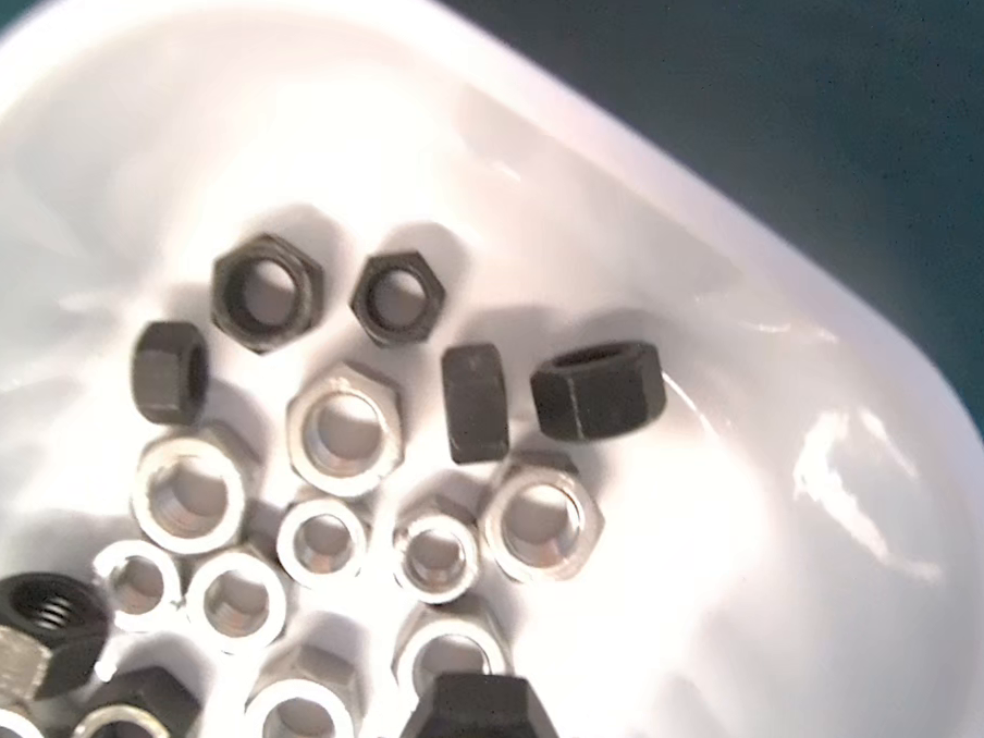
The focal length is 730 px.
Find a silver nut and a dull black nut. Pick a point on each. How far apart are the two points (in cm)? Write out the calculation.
Silver nut: pixel (345, 438), depth ≈ 15.9 cm
Dull black nut: pixel (266, 251), depth ≈ 14.5 cm
Offset across the image ≈ 3.8 cm
Depth offset = 15.9 - 14.5 = 1.4 cm
Straight-line distance = √(offset across the image² + depth offset²) = √(3.8² + 1.4²) = 4.0 cm
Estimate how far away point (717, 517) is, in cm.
16.5
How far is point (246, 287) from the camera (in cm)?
15.2
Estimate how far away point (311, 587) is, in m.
0.157
